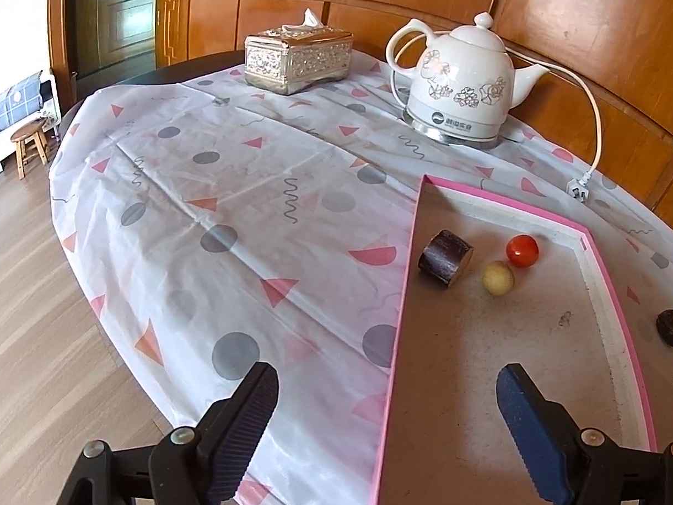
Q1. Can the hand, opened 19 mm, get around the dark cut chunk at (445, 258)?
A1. No

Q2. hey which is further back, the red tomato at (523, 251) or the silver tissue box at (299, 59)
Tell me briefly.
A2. The silver tissue box is the more distant one.

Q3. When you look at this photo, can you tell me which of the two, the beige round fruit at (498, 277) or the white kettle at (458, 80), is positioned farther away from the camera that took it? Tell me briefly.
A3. Probably the white kettle.

